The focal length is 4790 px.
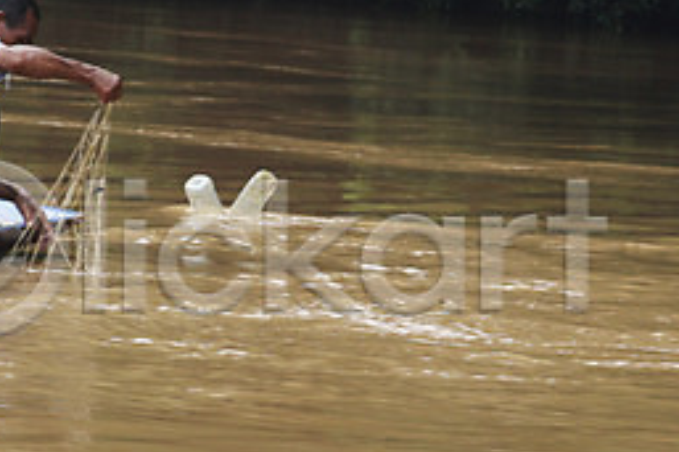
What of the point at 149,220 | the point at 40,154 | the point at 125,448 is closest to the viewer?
the point at 125,448

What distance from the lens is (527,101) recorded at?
35704mm

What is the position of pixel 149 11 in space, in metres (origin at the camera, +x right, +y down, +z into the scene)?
(-2.16, -2.43, 54.48)

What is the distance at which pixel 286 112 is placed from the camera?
31.9 m

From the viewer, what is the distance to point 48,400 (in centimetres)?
1294

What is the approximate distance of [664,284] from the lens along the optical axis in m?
18.3

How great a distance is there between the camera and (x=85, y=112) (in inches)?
1223

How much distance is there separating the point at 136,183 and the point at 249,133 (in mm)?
5543

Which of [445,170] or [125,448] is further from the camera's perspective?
[445,170]

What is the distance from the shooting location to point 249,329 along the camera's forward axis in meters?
15.6

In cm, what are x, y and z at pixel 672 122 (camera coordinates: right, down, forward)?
(231, -72, 3332)

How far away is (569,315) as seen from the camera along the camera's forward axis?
16631 mm

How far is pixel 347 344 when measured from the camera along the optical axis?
1514cm

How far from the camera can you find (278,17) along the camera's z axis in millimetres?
55137

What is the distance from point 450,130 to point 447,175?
5066mm

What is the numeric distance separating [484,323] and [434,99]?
62.9ft

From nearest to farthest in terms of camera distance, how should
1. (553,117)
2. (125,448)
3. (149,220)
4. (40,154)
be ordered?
(125,448), (149,220), (40,154), (553,117)

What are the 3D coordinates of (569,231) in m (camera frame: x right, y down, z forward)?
(1.02, 0.02, 21.23)

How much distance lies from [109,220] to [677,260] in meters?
2.52

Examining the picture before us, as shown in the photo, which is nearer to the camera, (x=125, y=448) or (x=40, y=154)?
(x=125, y=448)

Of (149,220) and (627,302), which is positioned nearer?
(627,302)

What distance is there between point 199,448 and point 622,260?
7.80 m

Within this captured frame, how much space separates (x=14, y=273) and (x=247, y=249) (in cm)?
199
